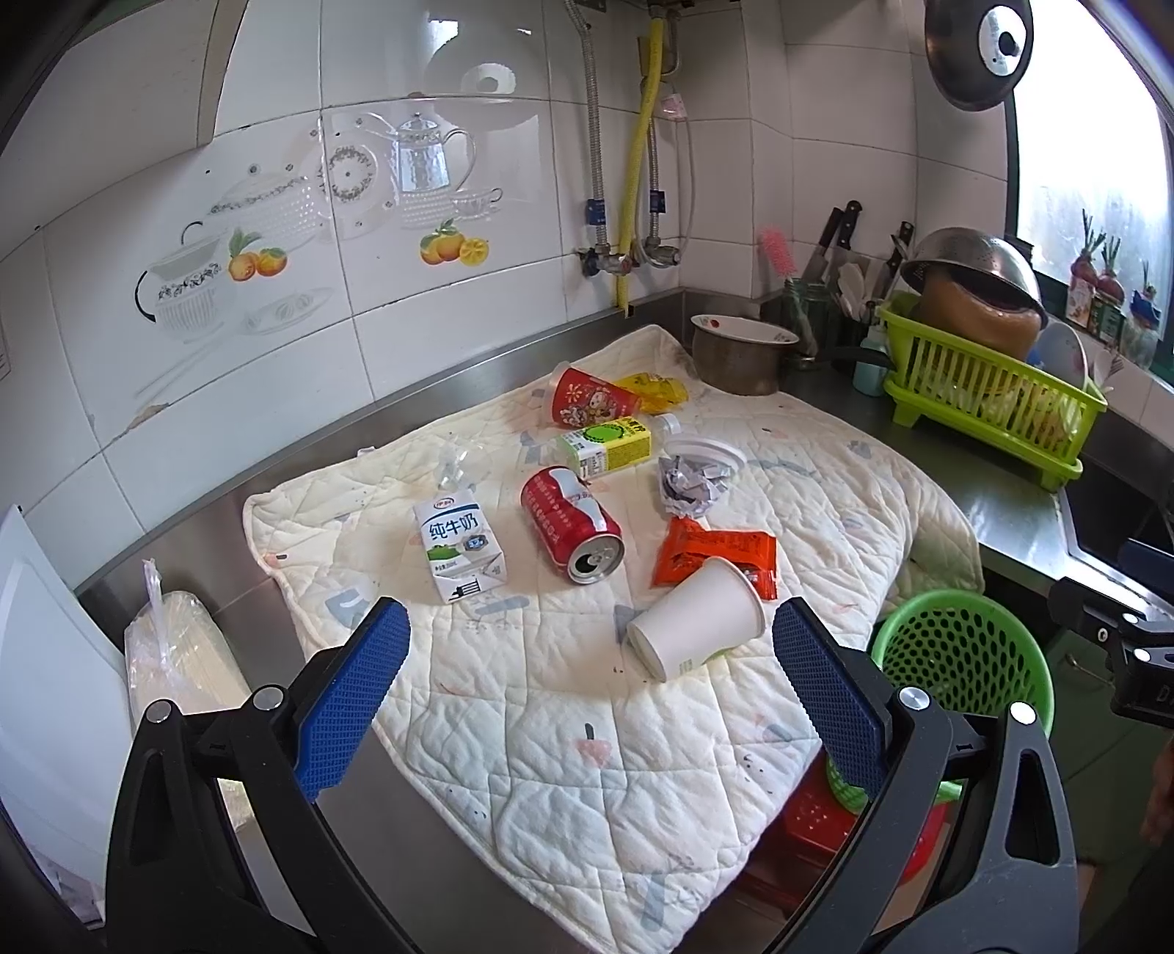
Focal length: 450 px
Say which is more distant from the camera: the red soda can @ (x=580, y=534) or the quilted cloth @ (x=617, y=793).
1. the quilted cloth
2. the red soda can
2.
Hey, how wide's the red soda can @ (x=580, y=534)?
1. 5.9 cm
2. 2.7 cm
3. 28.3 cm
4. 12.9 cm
1.
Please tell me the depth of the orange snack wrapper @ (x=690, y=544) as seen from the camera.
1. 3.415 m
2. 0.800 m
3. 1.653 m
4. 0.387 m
4.
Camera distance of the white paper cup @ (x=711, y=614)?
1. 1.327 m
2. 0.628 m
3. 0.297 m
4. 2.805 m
3.
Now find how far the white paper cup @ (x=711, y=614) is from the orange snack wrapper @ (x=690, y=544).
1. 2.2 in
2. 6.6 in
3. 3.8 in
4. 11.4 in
3.
